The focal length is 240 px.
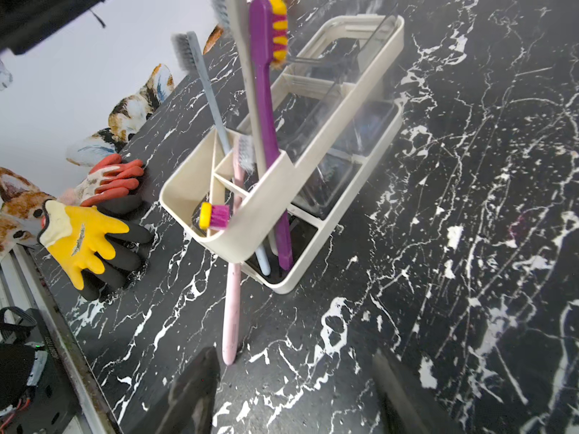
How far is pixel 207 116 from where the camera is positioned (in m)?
0.433

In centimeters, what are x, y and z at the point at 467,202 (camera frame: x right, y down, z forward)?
(15.3, -1.2, 20.5)

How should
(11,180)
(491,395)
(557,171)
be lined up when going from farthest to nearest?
(11,180), (557,171), (491,395)

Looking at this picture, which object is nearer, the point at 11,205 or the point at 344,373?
the point at 344,373

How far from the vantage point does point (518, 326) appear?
0.515 ft

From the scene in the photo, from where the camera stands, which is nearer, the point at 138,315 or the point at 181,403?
the point at 181,403

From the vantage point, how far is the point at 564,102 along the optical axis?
0.213 m

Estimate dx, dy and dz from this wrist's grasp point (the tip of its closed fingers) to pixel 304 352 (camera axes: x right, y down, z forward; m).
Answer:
(0.010, 0.052, 0.105)

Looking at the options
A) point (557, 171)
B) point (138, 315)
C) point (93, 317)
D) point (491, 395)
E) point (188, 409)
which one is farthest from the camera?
point (93, 317)

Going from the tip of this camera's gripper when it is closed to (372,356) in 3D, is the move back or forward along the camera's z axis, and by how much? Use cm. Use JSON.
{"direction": "forward", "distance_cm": 8.6}

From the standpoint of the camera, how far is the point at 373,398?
16.9 cm

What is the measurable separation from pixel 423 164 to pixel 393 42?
4.13 inches

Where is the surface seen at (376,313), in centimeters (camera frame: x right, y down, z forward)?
(7.0, 7.2, 19.3)

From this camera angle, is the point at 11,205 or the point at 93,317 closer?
the point at 93,317

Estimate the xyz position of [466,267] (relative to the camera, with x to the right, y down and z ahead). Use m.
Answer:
(0.136, 0.037, 0.184)

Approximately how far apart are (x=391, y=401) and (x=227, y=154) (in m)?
0.160

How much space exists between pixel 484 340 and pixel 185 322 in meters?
0.260

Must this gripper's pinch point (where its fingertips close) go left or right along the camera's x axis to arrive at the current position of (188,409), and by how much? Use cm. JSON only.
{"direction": "left", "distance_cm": 3.0}

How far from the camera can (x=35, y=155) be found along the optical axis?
0.466 meters

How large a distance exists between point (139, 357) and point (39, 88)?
493 millimetres

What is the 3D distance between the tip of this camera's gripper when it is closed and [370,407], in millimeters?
116

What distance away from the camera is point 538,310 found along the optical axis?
6.19 inches

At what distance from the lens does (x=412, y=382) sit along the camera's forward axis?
0.230ft

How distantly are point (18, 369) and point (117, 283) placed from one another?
0.396ft

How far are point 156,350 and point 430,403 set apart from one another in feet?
0.894

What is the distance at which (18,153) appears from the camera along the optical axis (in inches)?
17.56

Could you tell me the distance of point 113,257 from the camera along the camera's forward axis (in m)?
0.313
